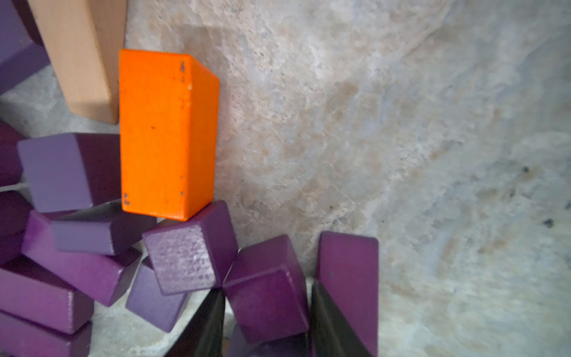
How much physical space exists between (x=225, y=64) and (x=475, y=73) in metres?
0.111

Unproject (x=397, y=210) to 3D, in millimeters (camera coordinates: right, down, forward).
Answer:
(62, 15, 99)

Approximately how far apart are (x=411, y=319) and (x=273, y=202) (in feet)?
0.312

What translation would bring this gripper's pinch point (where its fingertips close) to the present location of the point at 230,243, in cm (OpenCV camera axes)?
(-2.1, -2.1, 0.4)

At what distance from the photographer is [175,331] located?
12.3 cm

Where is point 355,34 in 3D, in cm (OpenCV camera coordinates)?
(3.7, -5.9, 8.9)

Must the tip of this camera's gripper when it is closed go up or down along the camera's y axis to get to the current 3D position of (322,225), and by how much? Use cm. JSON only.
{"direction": "up", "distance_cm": 2.8}

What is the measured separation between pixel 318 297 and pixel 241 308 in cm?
3.2

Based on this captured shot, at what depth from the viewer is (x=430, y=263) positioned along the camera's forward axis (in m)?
0.102

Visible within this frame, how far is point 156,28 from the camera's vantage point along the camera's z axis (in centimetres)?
9.6

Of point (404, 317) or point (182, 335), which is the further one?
point (404, 317)

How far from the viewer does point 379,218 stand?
0.330 feet

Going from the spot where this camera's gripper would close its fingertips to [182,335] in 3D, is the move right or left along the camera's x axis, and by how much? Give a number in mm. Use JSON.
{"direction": "left", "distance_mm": 31}

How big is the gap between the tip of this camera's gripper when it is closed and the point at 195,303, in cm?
5.5

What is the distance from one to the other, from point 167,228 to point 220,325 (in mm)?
45

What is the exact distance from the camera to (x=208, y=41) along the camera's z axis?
9.5cm

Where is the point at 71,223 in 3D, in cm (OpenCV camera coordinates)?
(-8.4, 1.8, 8.4)

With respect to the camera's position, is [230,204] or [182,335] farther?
[230,204]

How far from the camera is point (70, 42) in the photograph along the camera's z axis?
8.7 centimetres

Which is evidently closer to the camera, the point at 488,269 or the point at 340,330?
the point at 340,330

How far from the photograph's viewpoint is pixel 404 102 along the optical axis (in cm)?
9.1

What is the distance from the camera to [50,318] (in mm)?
113

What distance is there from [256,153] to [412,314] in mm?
115

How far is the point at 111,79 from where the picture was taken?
96 mm
